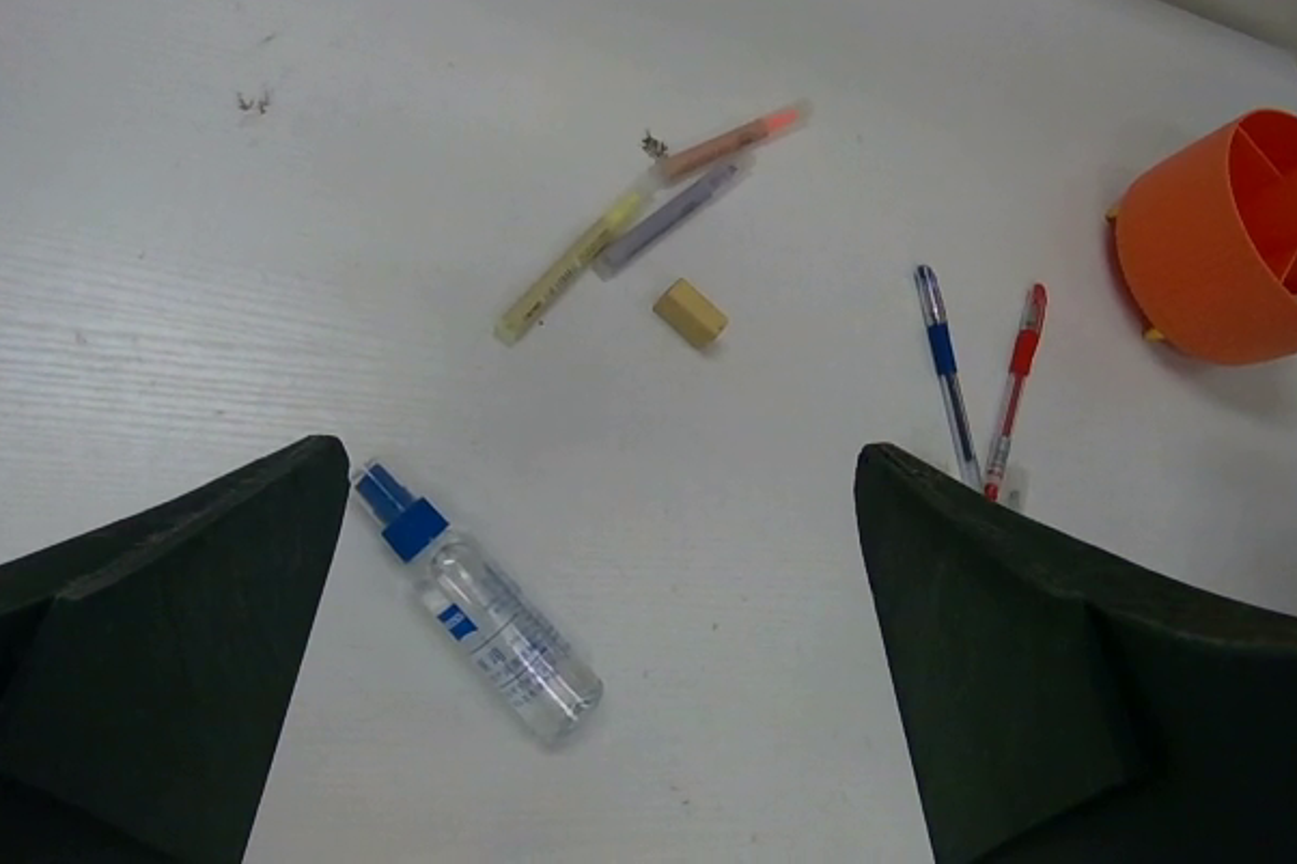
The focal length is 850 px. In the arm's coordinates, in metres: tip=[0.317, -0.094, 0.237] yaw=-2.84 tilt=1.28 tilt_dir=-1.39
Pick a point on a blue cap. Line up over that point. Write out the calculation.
Blue cap: pixel (412, 520)
Going straight down, the gripper lands at: (412, 581)
Error right in the picture ~ -0.004 m
Error up in the picture ~ 0.022 m
Picture right, in the arm's axes = (cos(yaw), sin(yaw)) = (cos(-2.84), sin(-2.84)) = (-0.955, -0.297)
Picture up, in the arm's axes = (-sin(yaw), cos(yaw)) = (0.297, -0.955)
Move = error right * picture right + error up * picture up = -0.004 * (-0.955, -0.297) + 0.022 * (0.297, -0.955) = (0.010, -0.020) m
Target = tip + move = (0.317, -0.094) + (0.010, -0.020) = (0.327, -0.114) m
Length of the move = sqrt(0.010**2 + (-0.020)**2) = 0.022 m
Lined up already (within 0.02 m)? 0.022 >= 0.02, so no
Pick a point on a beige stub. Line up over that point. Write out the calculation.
Beige stub: pixel (686, 309)
Going straight down, the gripper lands at: (412, 581)
Error right in the picture ~ 0.114 m
Error up in the picture ~ 0.132 m
Picture right, in the arm's axes = (cos(yaw), sin(yaw)) = (cos(-2.84), sin(-2.84)) = (-0.955, -0.297)
Picture up, in the arm's axes = (-sin(yaw), cos(yaw)) = (0.297, -0.955)
Move = error right * picture right + error up * picture up = 0.114 * (-0.955, -0.297) + 0.132 * (0.297, -0.955) = (-0.070, -0.160) m
Target = tip + move = (0.317, -0.094) + (-0.070, -0.160) = (0.247, -0.254) m
Length of the move = sqrt((-0.070)**2 + (-0.160)**2) = 0.175 m
Lined up already (within 0.02 m)? 0.175 >= 0.02, so no
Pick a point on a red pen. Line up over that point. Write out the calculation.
Red pen: pixel (1035, 309)
Going straight down, the gripper lands at: (412, 581)
Error right in the picture ~ 0.356 m
Error up in the picture ~ 0.179 m
Picture right, in the arm's axes = (cos(yaw), sin(yaw)) = (cos(-2.84), sin(-2.84)) = (-0.955, -0.297)
Picture up, in the arm's axes = (-sin(yaw), cos(yaw)) = (0.297, -0.955)
Move = error right * picture right + error up * picture up = 0.356 * (-0.955, -0.297) + 0.179 * (0.297, -0.955) = (-0.287, -0.277) m
Target = tip + move = (0.317, -0.094) + (-0.287, -0.277) = (0.030, -0.371) m
Length of the move = sqrt((-0.287)**2 + (-0.277)**2) = 0.399 m
Lined up already (within 0.02 m)? 0.399 >= 0.02, so no
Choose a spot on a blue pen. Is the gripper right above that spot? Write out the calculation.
Blue pen: pixel (933, 315)
Going straight down, the gripper lands at: (412, 581)
Error right in the picture ~ 0.278 m
Error up in the picture ~ 0.162 m
Picture right, in the arm's axes = (cos(yaw), sin(yaw)) = (cos(-2.84), sin(-2.84)) = (-0.955, -0.297)
Picture up, in the arm's axes = (-sin(yaw), cos(yaw)) = (0.297, -0.955)
Move = error right * picture right + error up * picture up = 0.278 * (-0.955, -0.297) + 0.162 * (0.297, -0.955) = (-0.217, -0.237) m
Target = tip + move = (0.317, -0.094) + (-0.217, -0.237) = (0.100, -0.331) m
Length of the move = sqrt((-0.217)**2 + (-0.237)**2) = 0.321 m
Lined up (within 0.02 m)? 0.321 >= 0.02, so no
